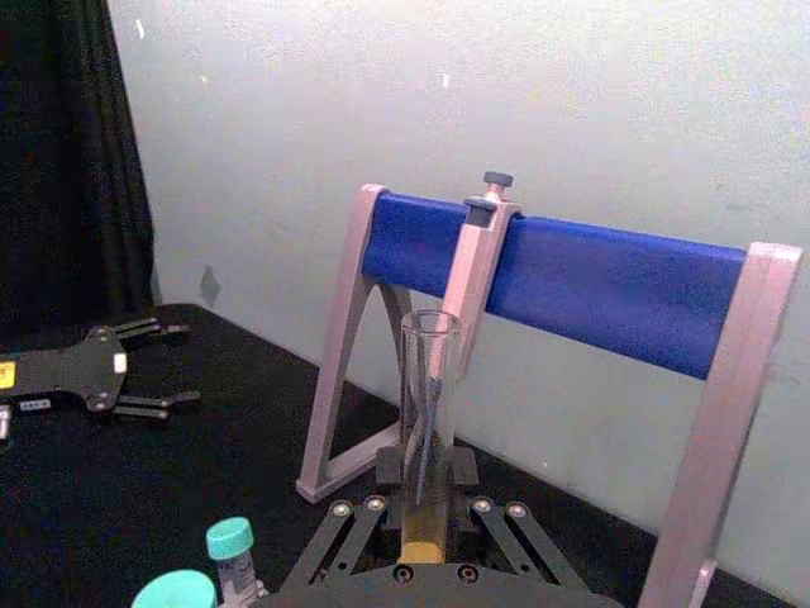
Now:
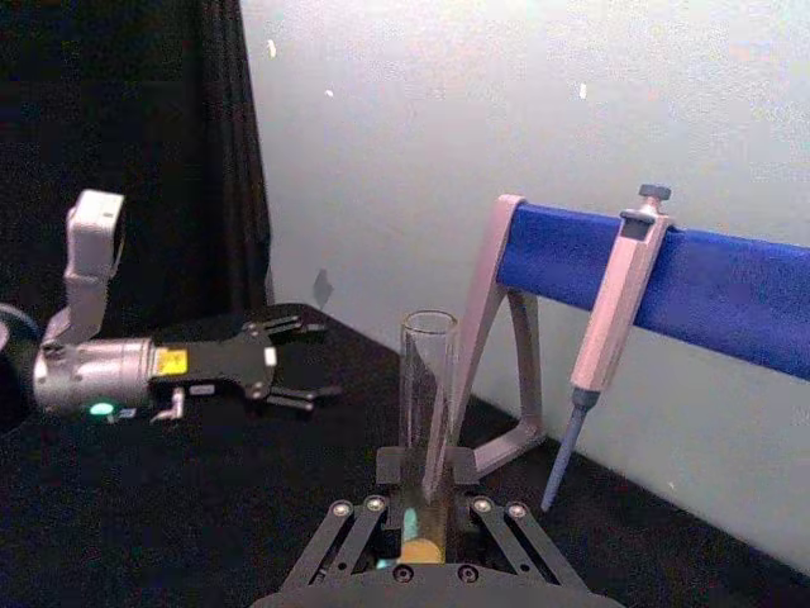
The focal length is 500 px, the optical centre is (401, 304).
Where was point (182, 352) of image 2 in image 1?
[10, 364]
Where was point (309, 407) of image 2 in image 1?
[163, 415]
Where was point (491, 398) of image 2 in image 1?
[379, 392]
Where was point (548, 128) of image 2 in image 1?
[416, 117]
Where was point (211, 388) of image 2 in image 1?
[47, 402]
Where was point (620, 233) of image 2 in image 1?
[467, 221]
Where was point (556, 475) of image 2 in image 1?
hidden
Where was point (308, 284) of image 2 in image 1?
[195, 283]
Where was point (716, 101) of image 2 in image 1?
[563, 92]
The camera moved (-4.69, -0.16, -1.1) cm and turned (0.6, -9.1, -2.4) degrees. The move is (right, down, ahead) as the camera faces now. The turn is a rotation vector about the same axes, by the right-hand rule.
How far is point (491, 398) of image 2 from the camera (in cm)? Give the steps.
Match in image 1: (379, 392)
Lens distortion: small
With the camera's turn undone = (379, 392) rotated by (-0.6, 9.1, 2.4) degrees = (455, 399)
Parallax in x = 455 - 491 = -36 px
Pixels from centre = 455 - 401 = 54 px
Depth = (focal length × move right - pixels from centre × move ahead) / parallax = (500 × (-4.69) - 54 × (-1.1)) / (-36) = (-2345 - (-59.4)) / (-36) = -2285.6 / (-36) = 63.5 cm
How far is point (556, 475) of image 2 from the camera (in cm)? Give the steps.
Match in image 1: hidden, so can't triangulate
Depth ≈ 34.9 cm
